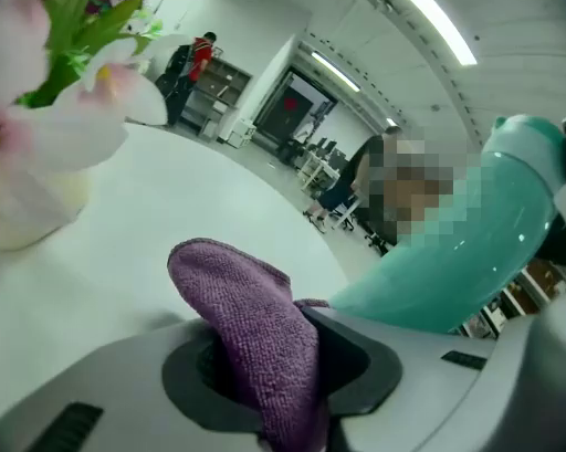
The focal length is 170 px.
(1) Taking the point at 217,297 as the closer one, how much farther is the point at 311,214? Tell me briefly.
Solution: It's 2.24 meters deeper.
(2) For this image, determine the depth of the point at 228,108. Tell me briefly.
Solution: Estimated at 2.28 meters.
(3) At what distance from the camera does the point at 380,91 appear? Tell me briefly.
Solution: It's about 2.84 meters away.
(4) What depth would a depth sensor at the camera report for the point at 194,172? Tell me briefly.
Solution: 0.22 meters or so.
